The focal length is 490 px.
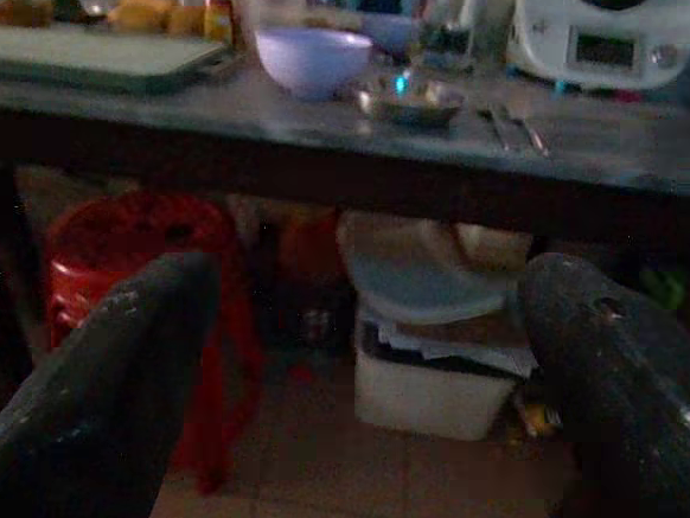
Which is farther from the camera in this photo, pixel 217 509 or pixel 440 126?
pixel 217 509

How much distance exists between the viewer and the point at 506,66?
2.477 ft

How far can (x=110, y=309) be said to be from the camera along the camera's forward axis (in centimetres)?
7.0

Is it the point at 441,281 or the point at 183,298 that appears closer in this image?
the point at 183,298

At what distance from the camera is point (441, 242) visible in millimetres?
1003

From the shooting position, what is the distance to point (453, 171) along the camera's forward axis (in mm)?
472

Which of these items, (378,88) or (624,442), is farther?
(378,88)

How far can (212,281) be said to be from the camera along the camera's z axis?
97 millimetres

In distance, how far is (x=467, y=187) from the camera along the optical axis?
0.481m

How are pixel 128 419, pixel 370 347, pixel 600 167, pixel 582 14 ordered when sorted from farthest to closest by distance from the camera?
pixel 370 347 > pixel 582 14 > pixel 600 167 > pixel 128 419

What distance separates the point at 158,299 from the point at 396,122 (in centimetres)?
44.5

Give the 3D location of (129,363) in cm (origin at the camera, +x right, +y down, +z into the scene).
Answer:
(-2.9, 1.4, 6.4)

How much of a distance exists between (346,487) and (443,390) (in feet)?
0.864

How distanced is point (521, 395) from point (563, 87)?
0.635 metres

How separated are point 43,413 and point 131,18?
85.0 cm

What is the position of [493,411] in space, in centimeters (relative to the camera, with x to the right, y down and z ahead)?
(30.2, 31.0, 98.7)

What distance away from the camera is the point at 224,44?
692 millimetres

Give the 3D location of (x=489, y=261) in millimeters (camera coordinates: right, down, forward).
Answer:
(275, 4, 927)

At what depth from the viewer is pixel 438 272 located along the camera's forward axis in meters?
0.929

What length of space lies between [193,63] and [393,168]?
0.277 metres

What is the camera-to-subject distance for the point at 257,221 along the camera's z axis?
1.053 meters

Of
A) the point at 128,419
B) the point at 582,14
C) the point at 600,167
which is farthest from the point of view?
the point at 582,14

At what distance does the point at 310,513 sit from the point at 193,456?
0.758ft
